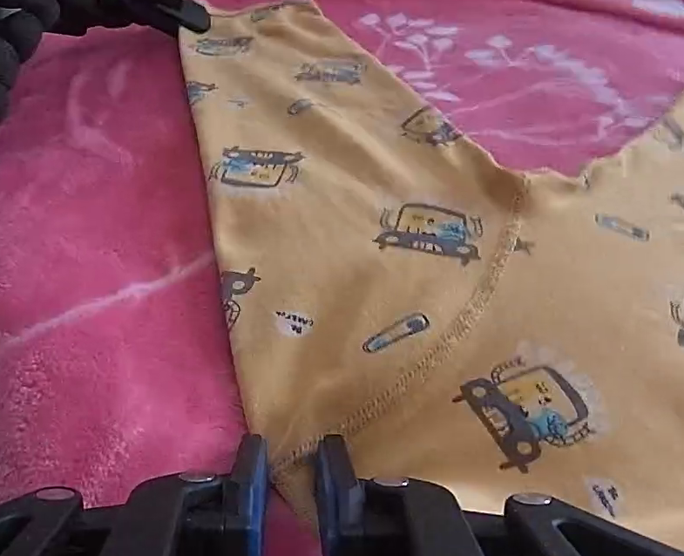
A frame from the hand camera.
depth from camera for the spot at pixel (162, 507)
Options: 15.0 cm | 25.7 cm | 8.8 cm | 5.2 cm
8.8 cm
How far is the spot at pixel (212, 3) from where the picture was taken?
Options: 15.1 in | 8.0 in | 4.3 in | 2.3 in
15.1 in
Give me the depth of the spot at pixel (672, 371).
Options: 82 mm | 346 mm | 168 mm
168 mm
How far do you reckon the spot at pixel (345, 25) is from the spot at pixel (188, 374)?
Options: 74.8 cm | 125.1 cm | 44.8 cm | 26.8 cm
26.8 cm
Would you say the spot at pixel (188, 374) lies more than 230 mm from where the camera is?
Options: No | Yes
No
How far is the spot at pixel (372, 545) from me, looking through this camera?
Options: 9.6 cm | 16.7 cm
9.6 cm
